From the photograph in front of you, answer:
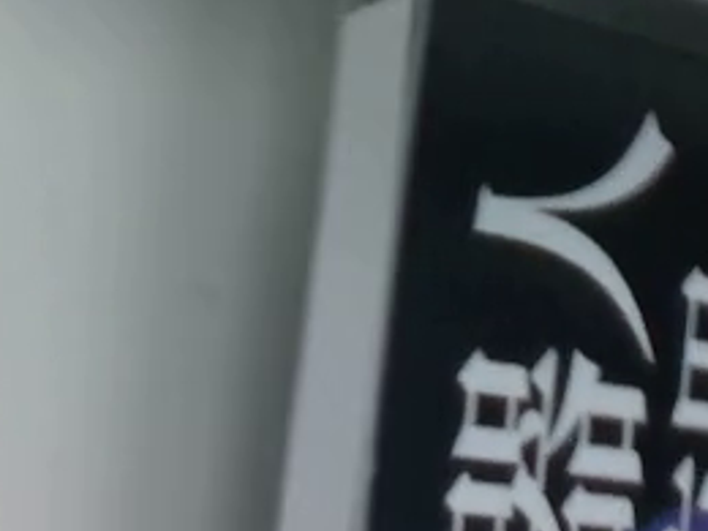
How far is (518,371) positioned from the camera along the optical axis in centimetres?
24.0

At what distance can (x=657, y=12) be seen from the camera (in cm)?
26.9

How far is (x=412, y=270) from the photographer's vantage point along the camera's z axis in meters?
0.23

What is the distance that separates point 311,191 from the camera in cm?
26.2

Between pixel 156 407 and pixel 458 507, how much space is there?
0.05 metres

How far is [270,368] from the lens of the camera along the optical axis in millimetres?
255

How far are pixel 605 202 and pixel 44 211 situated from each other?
0.09 metres

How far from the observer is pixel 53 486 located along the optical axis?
0.23m

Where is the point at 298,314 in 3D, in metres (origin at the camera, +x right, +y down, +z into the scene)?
(-0.009, 0.008, 0.259)

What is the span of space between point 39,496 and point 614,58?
11.0 centimetres

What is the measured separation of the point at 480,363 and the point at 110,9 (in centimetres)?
7.6

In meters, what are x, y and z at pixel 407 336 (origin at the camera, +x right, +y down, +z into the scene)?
(0.007, 0.010, 0.231)

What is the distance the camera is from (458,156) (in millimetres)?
239

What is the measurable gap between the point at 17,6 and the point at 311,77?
0.05 metres

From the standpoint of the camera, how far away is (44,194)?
0.23m

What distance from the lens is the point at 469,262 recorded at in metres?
0.24

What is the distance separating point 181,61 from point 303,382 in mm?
55

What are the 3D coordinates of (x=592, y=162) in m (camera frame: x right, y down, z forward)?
(0.036, -0.016, 0.252)
